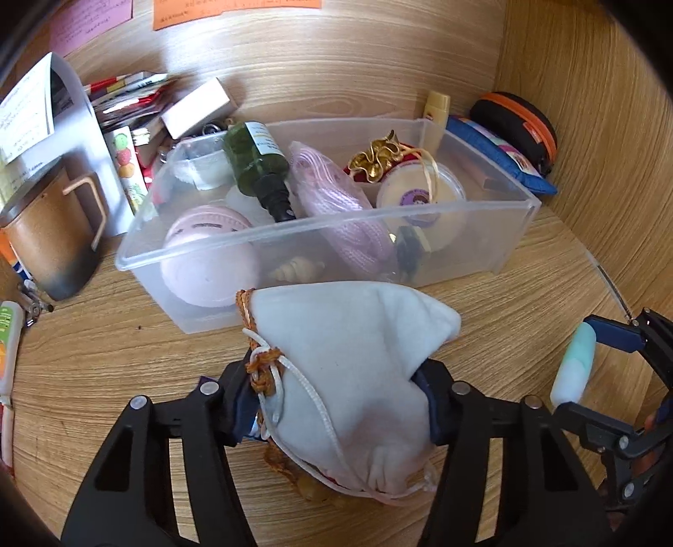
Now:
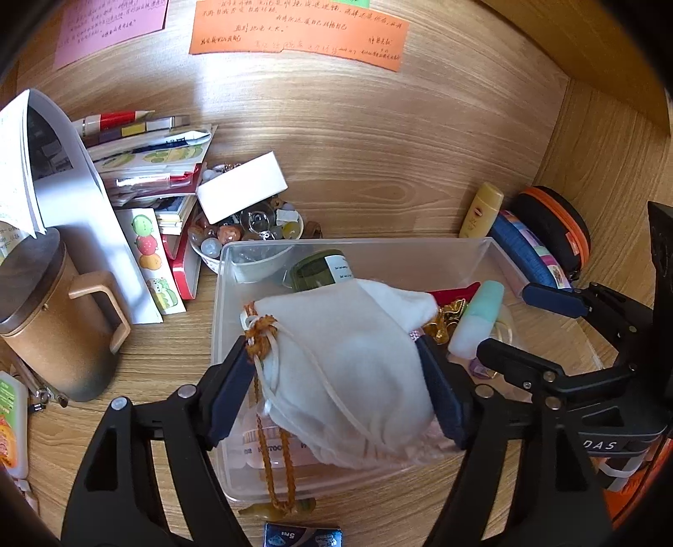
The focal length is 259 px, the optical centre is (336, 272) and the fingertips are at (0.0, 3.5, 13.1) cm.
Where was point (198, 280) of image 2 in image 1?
[170, 196]
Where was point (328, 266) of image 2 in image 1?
[249, 132]
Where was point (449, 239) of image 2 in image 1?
[390, 120]
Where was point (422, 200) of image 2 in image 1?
[371, 113]
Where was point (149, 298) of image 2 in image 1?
[126, 204]
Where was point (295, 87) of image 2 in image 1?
[237, 36]
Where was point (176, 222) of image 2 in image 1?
[145, 134]
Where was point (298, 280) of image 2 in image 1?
[233, 156]
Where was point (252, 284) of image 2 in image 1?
[210, 189]
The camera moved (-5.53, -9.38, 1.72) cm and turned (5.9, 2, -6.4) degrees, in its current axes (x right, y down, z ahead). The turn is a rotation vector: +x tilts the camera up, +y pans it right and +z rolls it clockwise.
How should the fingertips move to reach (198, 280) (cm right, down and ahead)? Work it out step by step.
Same point in image 1: (170, 196)
Lens distortion: too large to triangulate
Estimated depth: about 23.5 cm
Right of the camera: about -13.9 cm
Down from the camera: about 0.8 cm
Offset = (right, down, depth) - fingertips = (-13.9, 0.8, 23.5) - (0.0, 3.5, 13.1) = (-13.9, -2.7, 10.4) cm
Between the fingers? no
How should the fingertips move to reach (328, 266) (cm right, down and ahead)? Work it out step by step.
Same point in image 1: (249, 132)
Lens distortion: too large to triangulate
Estimated depth: about 15.5 cm
Right of the camera = (x - centre x) * depth / focal length = (328 - 336) * 15.5 / 259 = -0.5 cm
Down from the camera = (y - centre y) * depth / focal length = (266 - 272) * 15.5 / 259 = -0.4 cm
Offset = (right, down, depth) - fingertips = (-0.5, -0.4, 15.5) - (0.0, 3.5, 13.1) = (-0.5, -3.9, 2.4) cm
Between the fingers? no
